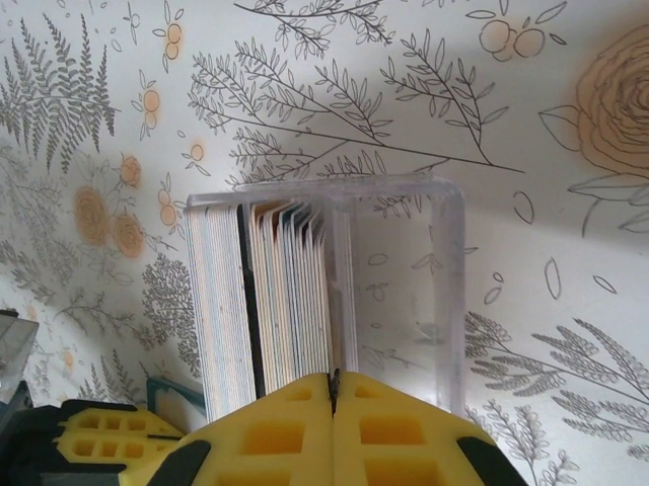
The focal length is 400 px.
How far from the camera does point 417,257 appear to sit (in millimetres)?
147

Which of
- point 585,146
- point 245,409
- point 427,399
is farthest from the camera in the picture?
point 427,399

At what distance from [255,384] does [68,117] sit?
0.232m

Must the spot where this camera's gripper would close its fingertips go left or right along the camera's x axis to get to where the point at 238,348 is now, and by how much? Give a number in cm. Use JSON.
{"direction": "left", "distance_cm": 2.8}

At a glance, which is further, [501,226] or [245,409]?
[501,226]

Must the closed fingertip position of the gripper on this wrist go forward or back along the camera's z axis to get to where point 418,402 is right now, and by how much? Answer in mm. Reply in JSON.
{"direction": "back", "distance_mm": 19}

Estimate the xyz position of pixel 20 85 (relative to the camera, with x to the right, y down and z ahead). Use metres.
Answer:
(-0.218, -0.112, 0.278)

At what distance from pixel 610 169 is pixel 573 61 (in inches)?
1.31

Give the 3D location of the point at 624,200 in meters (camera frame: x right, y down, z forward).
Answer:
(0.086, -0.012, 0.113)

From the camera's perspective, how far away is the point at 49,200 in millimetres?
285

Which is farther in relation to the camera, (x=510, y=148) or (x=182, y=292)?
(x=182, y=292)

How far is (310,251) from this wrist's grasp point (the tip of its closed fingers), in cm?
3.6

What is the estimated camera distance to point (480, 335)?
141 mm

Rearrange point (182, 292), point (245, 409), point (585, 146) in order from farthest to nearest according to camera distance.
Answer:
point (182, 292), point (585, 146), point (245, 409)

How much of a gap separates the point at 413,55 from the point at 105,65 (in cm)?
18.4

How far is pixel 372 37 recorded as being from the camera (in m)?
0.143

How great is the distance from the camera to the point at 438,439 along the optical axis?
62 millimetres

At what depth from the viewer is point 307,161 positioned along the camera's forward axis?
0.543 feet

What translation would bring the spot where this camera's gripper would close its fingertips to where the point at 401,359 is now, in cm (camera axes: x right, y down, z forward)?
(2.8, 1.1, 6.5)

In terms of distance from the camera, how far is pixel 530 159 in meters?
0.123

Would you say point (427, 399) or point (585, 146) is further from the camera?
point (427, 399)

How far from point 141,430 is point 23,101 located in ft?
0.794

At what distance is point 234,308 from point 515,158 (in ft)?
0.327

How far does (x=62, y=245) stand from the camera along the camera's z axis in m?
0.285

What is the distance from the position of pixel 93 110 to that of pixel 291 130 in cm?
14.9

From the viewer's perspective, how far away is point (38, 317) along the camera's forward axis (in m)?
0.327

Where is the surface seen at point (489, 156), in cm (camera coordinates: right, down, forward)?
(5.3, -2.8, 12.9)
